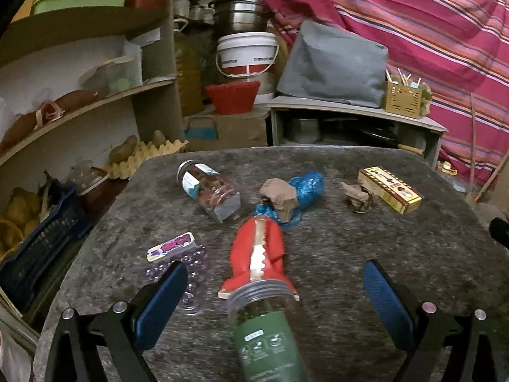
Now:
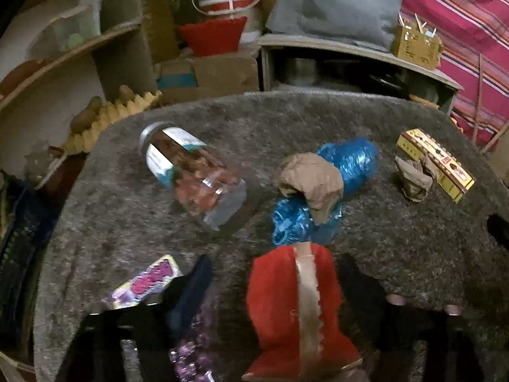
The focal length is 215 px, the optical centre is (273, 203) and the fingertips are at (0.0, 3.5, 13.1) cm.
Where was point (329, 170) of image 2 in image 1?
[288, 187]
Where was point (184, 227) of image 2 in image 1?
[201, 221]
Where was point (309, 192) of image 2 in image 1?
[273, 198]
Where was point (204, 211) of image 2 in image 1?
[214, 207]
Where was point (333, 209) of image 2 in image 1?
[293, 214]
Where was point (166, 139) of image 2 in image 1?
[196, 169]
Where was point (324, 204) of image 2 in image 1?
[284, 208]
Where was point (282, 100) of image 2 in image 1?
[275, 152]
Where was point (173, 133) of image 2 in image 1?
[200, 166]
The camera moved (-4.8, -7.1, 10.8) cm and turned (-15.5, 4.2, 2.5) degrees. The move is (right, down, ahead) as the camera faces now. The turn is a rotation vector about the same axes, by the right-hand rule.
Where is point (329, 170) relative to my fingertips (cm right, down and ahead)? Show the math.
In image 1: (288, 187)
Lens distortion: small
Without the rotation = (288, 187) rotated by (15.5, -4.2, -2.5) degrees = (270, 126)
Shift in x = 270 - 329 = -59 px
Pixels from centre = 270 - 273 = -3 px
Depth = (focal length · move right - pixels from centre · move ahead) / shift = (215 · (-4.8) - (-3) · 10.8) / (-59) = (-1032 - (-32.4)) / (-59) = -999.6 / (-59) = 16.9 cm
Right of the camera = (x - centre x) · depth / focal length = (329 - 273) · 16.9 / 215 = 4.4 cm
Down from the camera = (y - centre y) · depth / focal length = (170 - 203) · 16.9 / 215 = -2.6 cm
Offset = (right, down, depth) - fingertips = (4.4, -2.6, 16.9) - (0.0, 3.5, 13.1) = (4.4, -6.1, 3.8) cm
Between the fingers? no
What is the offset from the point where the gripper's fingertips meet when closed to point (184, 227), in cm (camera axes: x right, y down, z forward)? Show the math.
In image 1: (201, 221)
Lens distortion: small
Without the rotation = (201, 221) rotated by (15.5, -4.2, -2.5) degrees = (181, 166)
Shift in y = 166 - 227 = -61 px
Pixels from centre = 166 - 203 = -37 px
Depth = (focal length · move down - pixels from centre · move ahead) / shift = (215 · (-7.1) - (-37) · 10.8) / (-61) = (-1526.5 - (-399.6)) / (-61) = -1126.9 / (-61) = 18.5 cm
Right of the camera ≈ -8.3 cm
Down from the camera ≈ 2.3 cm
Offset = (right, down, depth) - fingertips = (-8.3, 2.3, 18.5) - (0.0, 3.5, 13.1) = (-8.3, -1.2, 5.4) cm
Between the fingers? no
